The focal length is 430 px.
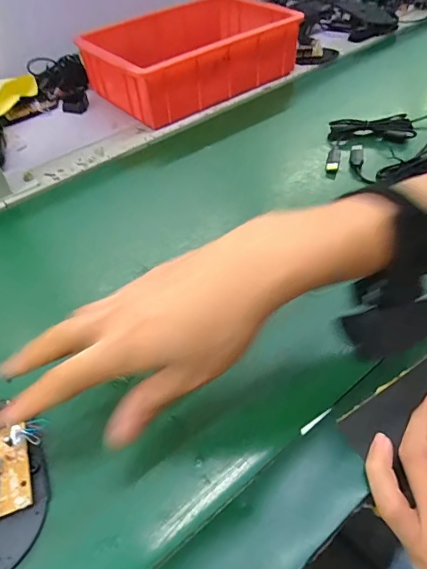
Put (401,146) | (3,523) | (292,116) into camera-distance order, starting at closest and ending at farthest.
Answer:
(3,523) → (401,146) → (292,116)

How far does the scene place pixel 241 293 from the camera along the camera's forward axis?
0.225 m

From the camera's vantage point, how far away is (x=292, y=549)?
25.0cm

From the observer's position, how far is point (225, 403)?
0.311 metres

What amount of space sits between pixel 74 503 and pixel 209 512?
87mm

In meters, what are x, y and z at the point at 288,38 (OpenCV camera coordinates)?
(0.110, -0.361, 0.619)

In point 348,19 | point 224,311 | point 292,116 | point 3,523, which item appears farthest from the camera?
point 348,19

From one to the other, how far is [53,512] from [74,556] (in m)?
0.029

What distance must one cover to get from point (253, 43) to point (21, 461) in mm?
571

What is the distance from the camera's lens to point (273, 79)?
66.0 cm

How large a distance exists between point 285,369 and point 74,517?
17.0 cm

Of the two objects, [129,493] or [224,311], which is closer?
[224,311]

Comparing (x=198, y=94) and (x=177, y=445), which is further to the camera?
(x=198, y=94)

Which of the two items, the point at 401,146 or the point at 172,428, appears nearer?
the point at 172,428

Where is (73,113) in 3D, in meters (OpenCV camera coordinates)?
(-0.210, -0.256, 0.631)

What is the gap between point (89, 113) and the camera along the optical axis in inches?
24.75

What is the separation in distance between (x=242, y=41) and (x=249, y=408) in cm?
49.3

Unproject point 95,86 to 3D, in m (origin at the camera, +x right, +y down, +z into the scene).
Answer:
(-0.183, -0.308, 0.654)

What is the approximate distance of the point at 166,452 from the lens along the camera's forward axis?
0.966 feet

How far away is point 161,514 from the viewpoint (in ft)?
0.899

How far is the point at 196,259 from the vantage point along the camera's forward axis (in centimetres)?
24.3

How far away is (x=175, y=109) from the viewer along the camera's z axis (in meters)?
0.580

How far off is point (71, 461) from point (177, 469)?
7.2cm
